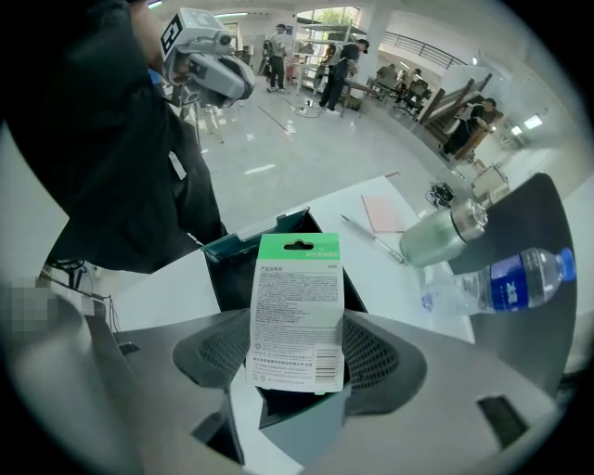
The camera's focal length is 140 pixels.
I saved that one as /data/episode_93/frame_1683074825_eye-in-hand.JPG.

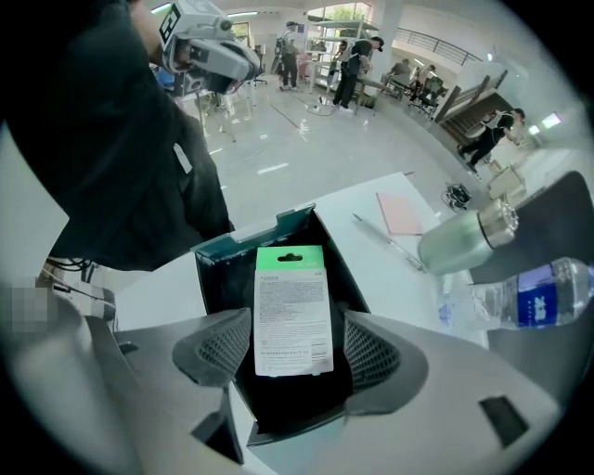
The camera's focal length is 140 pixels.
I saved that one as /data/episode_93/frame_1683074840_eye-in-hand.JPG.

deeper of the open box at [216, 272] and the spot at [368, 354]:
The open box at [216, 272]
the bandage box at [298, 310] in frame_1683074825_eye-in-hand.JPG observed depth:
0.107 metres
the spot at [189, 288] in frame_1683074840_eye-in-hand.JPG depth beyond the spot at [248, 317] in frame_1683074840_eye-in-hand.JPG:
0.049 metres
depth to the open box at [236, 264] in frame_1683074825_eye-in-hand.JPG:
0.167 metres
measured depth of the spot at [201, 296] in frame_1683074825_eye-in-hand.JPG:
0.157 metres
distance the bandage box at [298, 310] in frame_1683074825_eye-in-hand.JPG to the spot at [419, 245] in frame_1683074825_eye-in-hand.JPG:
0.206 metres
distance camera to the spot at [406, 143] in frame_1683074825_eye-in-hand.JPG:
1.989 metres
